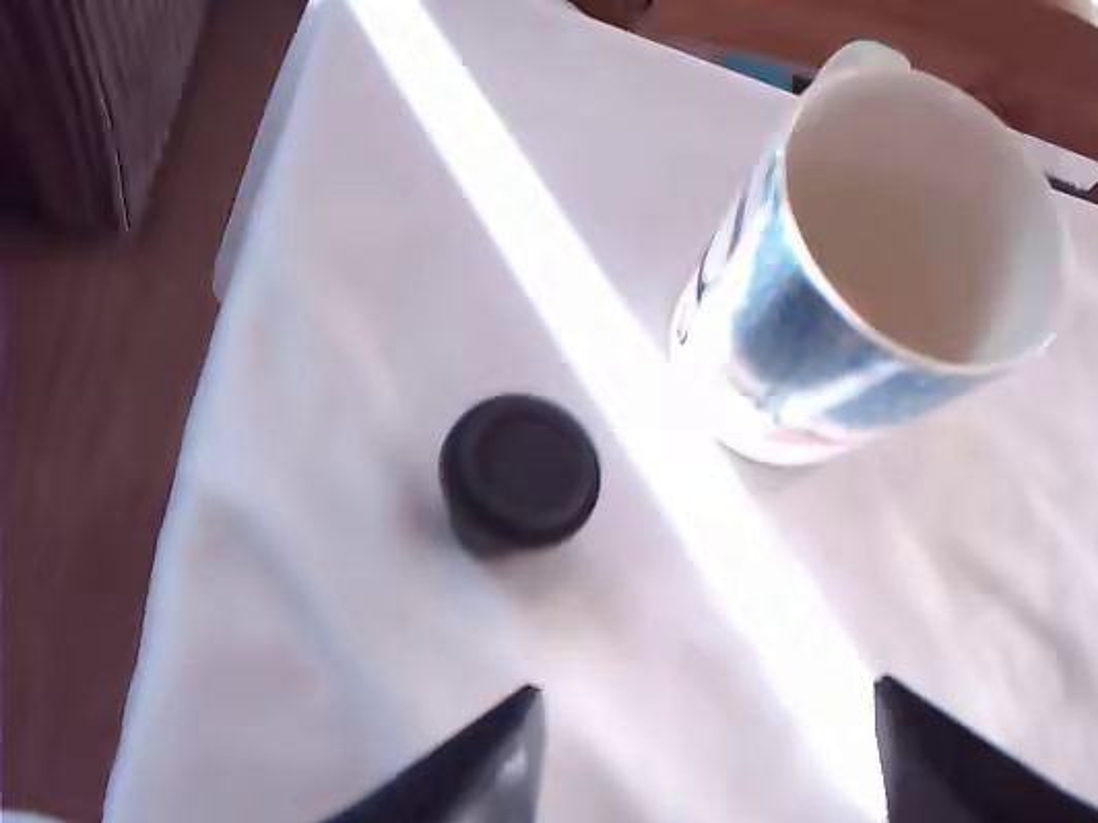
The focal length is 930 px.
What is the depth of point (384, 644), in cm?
22.5
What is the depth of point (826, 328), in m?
0.21
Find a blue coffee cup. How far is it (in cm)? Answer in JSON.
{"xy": [880, 277], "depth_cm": 27.2}
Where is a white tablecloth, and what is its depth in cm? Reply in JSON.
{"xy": [1076, 580], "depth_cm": 30.7}
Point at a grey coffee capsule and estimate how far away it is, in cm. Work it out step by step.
Location: (519, 473)
Opposite edges: (500, 397), (538, 549)
Size in pixels = √((538 - 500)² + (549 - 397)²) = 157 px
Physical size ≈ 3.7 cm
Distance = focal length × physical size / size in pixels = 930 × 3.7 / 157 = 21.9 cm
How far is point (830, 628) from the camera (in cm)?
27.3
